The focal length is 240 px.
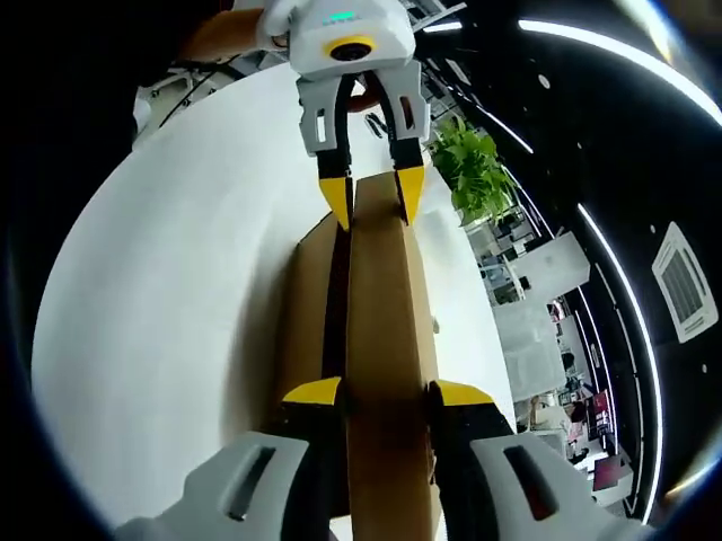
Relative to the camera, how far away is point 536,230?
438.1cm

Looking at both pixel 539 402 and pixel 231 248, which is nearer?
pixel 231 248

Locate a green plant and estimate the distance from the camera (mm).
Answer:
(468,169), 603 mm

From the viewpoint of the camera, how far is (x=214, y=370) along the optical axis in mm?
156

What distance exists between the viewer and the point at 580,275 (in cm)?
377.2

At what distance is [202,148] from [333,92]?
0.23 metres

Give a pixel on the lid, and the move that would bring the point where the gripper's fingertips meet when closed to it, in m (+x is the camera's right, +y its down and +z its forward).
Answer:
(378, 304), offset (-0.012, -0.038, 0.004)

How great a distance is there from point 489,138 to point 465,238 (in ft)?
2.02

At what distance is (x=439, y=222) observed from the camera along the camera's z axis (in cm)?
85.7

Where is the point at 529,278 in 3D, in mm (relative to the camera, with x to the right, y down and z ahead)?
(3232, 92, 4386)

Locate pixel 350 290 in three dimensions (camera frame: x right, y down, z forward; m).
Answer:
(-0.018, 0.010, 0.145)

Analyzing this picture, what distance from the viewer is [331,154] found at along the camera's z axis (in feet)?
0.52

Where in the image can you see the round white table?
[169,293]

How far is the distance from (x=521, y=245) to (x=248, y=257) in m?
5.46

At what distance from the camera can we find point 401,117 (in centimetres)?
14.4

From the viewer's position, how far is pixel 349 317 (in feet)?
0.44

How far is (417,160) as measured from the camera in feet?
0.53

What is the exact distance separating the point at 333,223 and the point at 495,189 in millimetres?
575

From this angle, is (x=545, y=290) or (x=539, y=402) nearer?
(x=539, y=402)

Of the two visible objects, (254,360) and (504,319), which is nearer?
(254,360)
